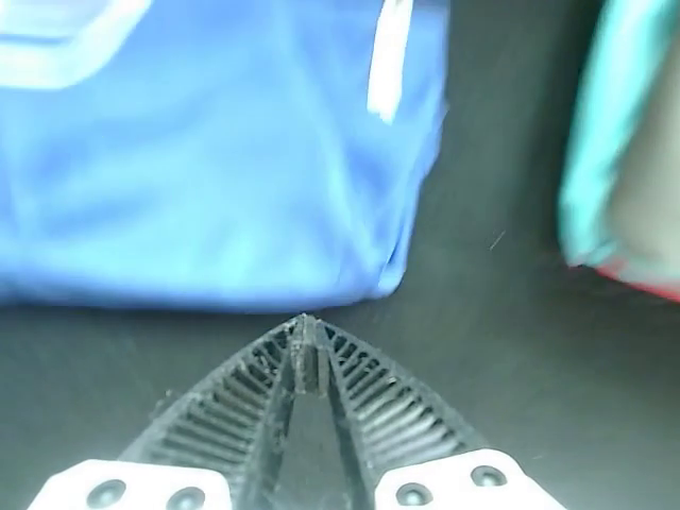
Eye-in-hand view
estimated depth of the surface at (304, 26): 203 millimetres
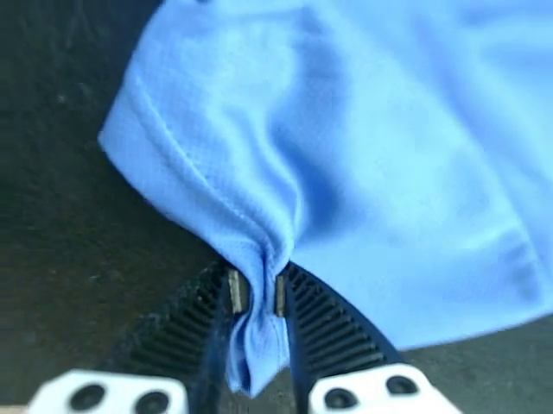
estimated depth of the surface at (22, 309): 139 millimetres
